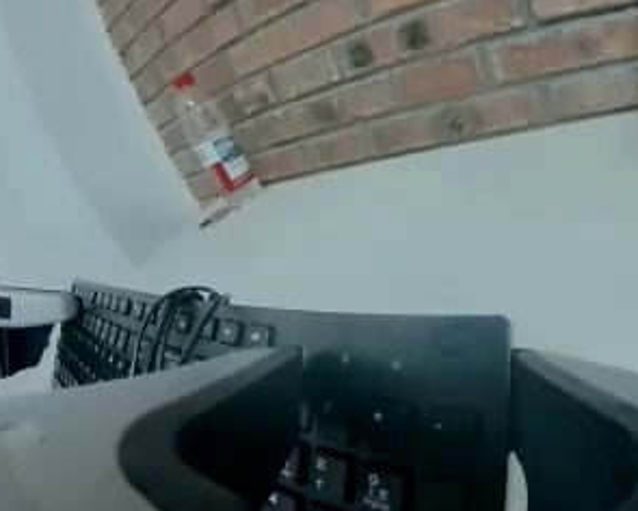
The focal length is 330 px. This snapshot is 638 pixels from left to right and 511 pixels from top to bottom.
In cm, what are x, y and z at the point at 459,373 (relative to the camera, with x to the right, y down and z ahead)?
(3.8, 3.5, 8.6)

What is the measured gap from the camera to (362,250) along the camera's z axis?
0.972ft

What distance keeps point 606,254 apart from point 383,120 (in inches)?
12.97

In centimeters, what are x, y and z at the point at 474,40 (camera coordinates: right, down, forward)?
(16.5, -23.9, 28.5)

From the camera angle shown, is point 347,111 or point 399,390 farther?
point 347,111

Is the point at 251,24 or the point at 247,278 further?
the point at 251,24

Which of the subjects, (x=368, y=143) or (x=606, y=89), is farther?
(x=368, y=143)

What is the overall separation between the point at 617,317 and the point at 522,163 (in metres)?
0.201

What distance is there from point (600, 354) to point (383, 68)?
0.379 m

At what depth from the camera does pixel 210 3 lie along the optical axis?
0.416 meters

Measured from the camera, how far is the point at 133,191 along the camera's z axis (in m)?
0.658

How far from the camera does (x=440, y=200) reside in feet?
0.970

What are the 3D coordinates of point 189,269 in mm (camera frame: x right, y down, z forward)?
(-176, 22, 455)

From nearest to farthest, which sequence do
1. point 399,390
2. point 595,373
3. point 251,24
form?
1. point 595,373
2. point 399,390
3. point 251,24

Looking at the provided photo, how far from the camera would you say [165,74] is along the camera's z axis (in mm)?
553

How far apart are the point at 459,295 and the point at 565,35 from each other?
0.306 meters

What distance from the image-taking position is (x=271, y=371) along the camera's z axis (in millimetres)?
88

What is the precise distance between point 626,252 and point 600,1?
0.915 ft

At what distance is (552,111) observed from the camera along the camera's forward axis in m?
0.288

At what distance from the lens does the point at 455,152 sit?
36.3cm

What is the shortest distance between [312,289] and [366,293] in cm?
5.6

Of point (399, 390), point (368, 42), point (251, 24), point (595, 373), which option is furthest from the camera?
point (251, 24)

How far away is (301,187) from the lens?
507 mm
